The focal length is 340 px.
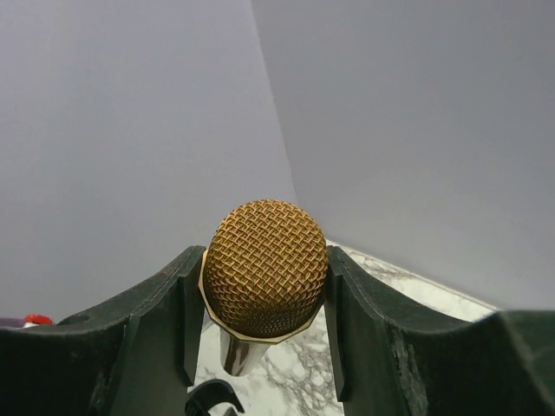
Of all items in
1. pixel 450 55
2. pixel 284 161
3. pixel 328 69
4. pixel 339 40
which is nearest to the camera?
pixel 450 55

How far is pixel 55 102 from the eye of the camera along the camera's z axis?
1.741ft

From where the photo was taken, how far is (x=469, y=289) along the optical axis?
0.748 m

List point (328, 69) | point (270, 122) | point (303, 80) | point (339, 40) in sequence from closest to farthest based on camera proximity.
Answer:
point (339, 40) → point (328, 69) → point (303, 80) → point (270, 122)

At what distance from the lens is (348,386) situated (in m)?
0.100

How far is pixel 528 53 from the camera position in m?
0.463

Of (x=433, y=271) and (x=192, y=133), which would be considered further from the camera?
(x=433, y=271)

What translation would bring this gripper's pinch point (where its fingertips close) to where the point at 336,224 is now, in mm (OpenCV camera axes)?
(164, 20, 807)

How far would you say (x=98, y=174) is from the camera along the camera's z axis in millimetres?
604

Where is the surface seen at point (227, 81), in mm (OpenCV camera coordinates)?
(-115, -282, 748)

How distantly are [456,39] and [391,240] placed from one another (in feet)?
1.532

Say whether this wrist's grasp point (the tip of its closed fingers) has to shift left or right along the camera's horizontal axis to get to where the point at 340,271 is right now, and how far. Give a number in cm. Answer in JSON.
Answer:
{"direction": "right", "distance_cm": 2.6}

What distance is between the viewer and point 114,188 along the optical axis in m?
0.632

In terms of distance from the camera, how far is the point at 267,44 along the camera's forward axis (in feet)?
2.575

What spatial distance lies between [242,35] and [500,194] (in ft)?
1.997

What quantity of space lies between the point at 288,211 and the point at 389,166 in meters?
0.660

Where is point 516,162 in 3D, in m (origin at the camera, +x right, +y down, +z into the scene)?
(0.383, -0.077, 0.545)

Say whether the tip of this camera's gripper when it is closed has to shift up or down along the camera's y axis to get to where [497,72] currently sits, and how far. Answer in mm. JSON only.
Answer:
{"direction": "up", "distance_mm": 224}

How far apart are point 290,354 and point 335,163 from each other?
1.480 ft

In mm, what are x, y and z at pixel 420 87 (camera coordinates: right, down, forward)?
(246, -215, 593)

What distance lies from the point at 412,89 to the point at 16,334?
0.667 m

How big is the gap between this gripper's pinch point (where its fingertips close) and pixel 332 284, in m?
0.039

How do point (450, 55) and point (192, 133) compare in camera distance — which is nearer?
point (450, 55)

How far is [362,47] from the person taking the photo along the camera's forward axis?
2.063 feet

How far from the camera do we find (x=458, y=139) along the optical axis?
593mm

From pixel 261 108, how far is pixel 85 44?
0.397 m

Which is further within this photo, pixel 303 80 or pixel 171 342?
pixel 303 80
